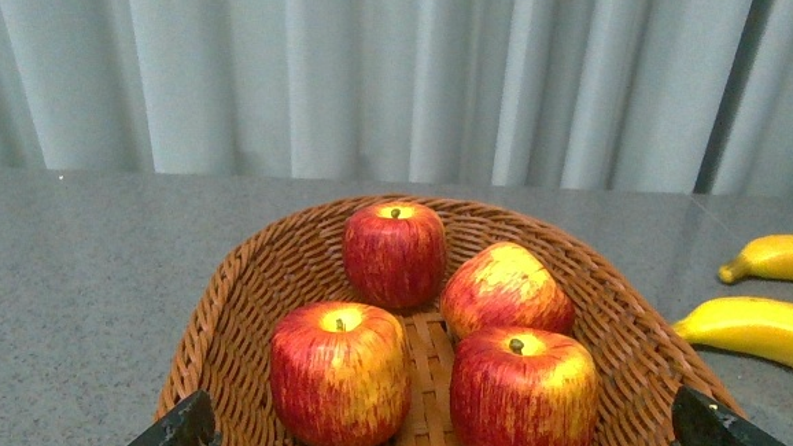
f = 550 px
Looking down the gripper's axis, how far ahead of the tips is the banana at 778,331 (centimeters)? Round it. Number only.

21

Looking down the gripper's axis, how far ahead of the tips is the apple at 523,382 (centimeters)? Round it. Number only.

10

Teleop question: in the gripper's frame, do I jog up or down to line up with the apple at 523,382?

down

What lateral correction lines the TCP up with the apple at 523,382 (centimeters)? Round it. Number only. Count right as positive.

5

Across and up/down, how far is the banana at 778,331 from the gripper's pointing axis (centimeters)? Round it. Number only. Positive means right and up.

[25, -14]

